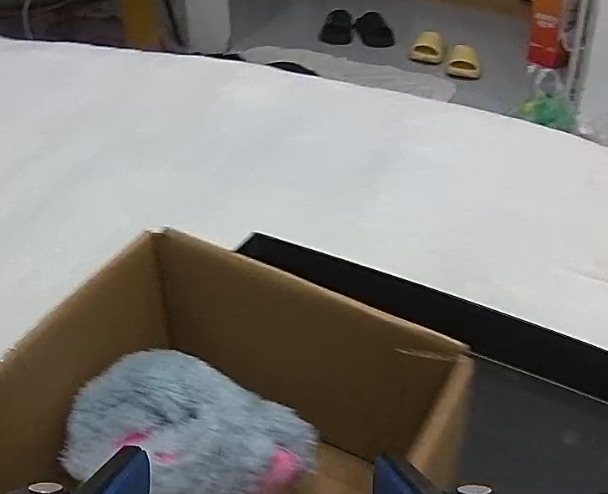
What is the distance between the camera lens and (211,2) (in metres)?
1.845

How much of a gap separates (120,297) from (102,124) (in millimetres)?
407

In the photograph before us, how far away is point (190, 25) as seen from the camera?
5.880 feet

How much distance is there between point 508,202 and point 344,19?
1745mm

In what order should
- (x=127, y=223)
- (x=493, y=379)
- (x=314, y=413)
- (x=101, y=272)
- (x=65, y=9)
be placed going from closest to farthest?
(x=101, y=272) → (x=314, y=413) → (x=493, y=379) → (x=127, y=223) → (x=65, y=9)

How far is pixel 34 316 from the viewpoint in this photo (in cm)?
38.5

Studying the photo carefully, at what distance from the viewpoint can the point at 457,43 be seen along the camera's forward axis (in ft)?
6.777

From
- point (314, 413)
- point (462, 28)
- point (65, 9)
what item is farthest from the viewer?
point (462, 28)

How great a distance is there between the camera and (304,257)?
1.260 ft

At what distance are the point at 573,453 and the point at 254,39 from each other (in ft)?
6.543

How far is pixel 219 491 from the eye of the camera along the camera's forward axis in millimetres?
222

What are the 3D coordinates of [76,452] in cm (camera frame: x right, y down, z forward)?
(-9.5, 8.5, 23.8)

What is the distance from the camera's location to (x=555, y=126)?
135.2 cm

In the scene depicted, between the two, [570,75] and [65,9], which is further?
[570,75]

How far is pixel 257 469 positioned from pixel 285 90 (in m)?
0.520

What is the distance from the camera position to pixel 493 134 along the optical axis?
0.606 meters

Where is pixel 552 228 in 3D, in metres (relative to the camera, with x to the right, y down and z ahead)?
(0.201, -0.018, 0.477)

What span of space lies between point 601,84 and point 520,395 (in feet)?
4.184

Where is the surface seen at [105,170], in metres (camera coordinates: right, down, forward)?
(-0.178, -0.071, 0.542)

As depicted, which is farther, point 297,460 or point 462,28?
point 462,28

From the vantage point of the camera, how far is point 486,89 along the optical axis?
175.9 cm

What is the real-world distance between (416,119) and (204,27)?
4.632 ft

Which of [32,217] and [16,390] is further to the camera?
[32,217]
